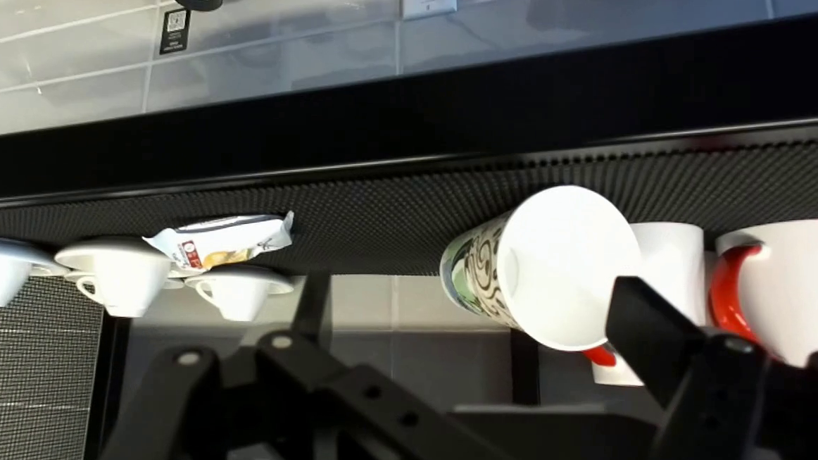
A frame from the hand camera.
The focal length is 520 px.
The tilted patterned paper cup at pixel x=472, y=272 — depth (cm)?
Maybe 30.7 cm.
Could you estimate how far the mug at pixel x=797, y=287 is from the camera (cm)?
It's roughly 33.1 cm from the lens.
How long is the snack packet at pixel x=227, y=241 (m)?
Estimated 0.087 m.
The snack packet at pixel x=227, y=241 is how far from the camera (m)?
Maybe 0.352 m.
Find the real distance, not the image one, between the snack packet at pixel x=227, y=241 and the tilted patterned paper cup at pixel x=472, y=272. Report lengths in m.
About 0.166 m apart.
